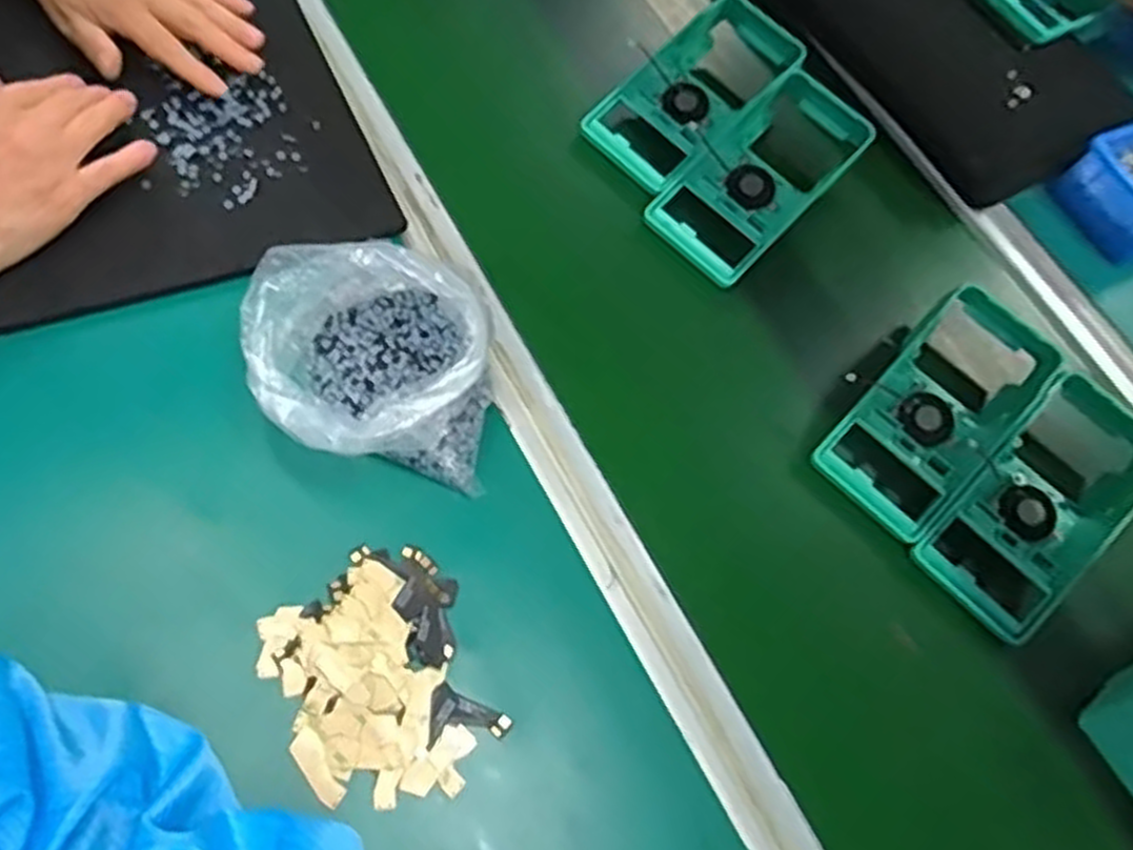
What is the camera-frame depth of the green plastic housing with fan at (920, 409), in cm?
53.9
